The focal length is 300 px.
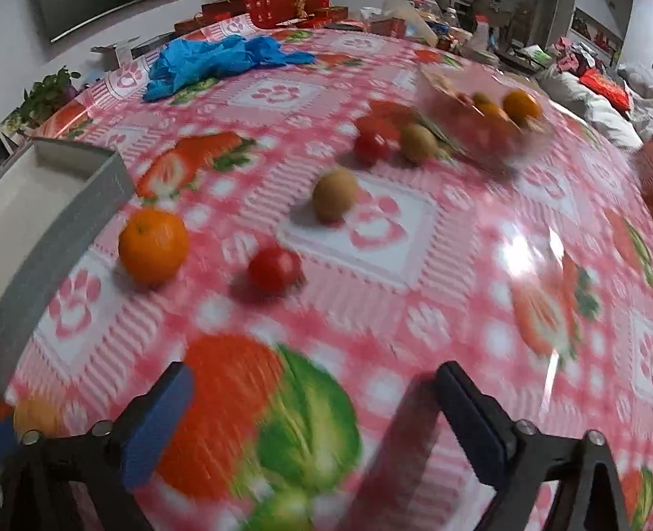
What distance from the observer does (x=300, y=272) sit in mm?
124

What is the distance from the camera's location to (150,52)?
0.286m

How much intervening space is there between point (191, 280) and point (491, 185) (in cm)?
20.2

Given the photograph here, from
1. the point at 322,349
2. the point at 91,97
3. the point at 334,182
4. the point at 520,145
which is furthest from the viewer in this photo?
the point at 91,97

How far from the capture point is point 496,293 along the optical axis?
0.135m

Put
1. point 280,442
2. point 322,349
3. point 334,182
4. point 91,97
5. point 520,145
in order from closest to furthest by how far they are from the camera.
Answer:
point 280,442
point 322,349
point 334,182
point 520,145
point 91,97

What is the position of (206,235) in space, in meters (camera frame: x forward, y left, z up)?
(0.150, 0.065, 0.017)

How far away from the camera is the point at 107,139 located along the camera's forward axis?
22.0 centimetres

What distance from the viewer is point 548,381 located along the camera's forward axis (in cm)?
10.8

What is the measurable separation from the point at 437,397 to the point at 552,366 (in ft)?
0.236

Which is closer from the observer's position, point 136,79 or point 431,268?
point 431,268

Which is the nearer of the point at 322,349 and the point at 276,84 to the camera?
the point at 322,349

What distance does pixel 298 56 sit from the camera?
307 mm

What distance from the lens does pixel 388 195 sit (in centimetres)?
17.0

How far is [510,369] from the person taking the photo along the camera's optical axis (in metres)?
0.113

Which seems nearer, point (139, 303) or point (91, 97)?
point (139, 303)

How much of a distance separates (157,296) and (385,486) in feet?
0.439

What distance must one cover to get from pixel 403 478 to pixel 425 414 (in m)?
0.028

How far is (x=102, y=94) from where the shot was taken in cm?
25.3

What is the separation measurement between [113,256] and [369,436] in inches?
6.46

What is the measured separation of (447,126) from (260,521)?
0.827ft

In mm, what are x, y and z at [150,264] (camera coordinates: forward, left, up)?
(115, 78, 2)

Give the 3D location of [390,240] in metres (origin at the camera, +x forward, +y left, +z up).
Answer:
(0.151, -0.033, 0.013)
